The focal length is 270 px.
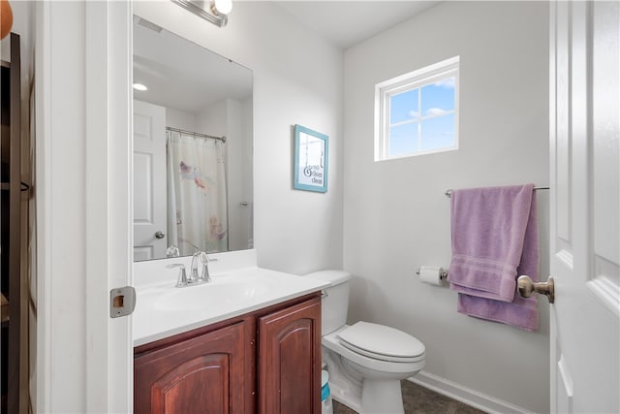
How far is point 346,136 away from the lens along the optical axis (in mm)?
2244

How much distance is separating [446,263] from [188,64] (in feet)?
6.08

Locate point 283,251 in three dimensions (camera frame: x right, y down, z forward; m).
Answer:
(-0.17, 0.29, 1.77)

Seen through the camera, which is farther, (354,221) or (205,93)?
(354,221)

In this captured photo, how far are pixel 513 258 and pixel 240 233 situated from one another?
147cm

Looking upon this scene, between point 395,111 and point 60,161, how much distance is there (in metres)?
2.09

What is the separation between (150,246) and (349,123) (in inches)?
66.4

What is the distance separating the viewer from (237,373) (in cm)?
90

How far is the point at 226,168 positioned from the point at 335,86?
1220 millimetres

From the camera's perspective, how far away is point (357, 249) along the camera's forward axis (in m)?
2.17

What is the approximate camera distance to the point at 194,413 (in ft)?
2.61

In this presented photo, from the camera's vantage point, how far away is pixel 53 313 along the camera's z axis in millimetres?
456

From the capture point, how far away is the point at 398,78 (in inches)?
76.9

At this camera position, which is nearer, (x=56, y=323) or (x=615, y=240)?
(x=615, y=240)

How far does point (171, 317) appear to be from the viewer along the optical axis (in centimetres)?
82

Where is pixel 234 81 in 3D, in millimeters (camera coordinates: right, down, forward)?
(-422, -702, 1523)

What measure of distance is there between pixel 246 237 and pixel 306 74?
1232 mm

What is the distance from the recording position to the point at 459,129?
170cm

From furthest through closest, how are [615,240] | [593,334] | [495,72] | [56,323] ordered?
[495,72]
[56,323]
[593,334]
[615,240]

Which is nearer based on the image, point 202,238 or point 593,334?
point 593,334

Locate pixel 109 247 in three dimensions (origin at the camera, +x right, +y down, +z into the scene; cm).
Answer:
(-37, 7, 50)

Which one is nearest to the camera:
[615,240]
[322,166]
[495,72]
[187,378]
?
[615,240]

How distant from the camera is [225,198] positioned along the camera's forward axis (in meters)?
1.51
